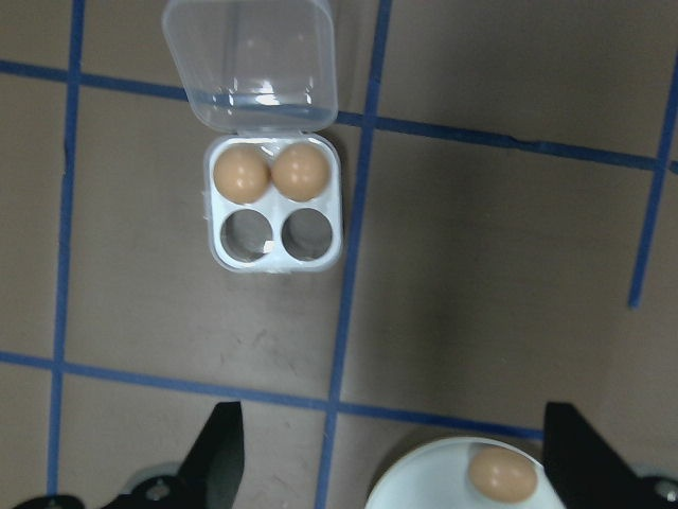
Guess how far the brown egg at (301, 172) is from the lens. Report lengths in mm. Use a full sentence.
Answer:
From the viewpoint of this photo, the brown egg at (301, 172) is 342 mm away.
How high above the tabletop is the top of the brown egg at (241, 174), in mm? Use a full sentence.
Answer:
The top of the brown egg at (241, 174) is 58 mm above the tabletop.
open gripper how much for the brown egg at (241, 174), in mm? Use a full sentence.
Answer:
The span of the brown egg at (241, 174) from edge to edge is 39 mm.
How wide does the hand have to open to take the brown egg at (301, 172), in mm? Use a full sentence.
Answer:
Side to side, the width of the brown egg at (301, 172) is about 39 mm.
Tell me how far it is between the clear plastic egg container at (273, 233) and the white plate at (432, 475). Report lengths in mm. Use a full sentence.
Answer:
The clear plastic egg container at (273, 233) and the white plate at (432, 475) are 251 mm apart.
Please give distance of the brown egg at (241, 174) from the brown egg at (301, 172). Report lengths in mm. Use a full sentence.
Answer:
As the crow flies, the brown egg at (241, 174) to the brown egg at (301, 172) is 42 mm.
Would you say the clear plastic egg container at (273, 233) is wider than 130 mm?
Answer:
No.
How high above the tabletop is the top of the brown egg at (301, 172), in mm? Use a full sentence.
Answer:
The top of the brown egg at (301, 172) is 58 mm above the tabletop.
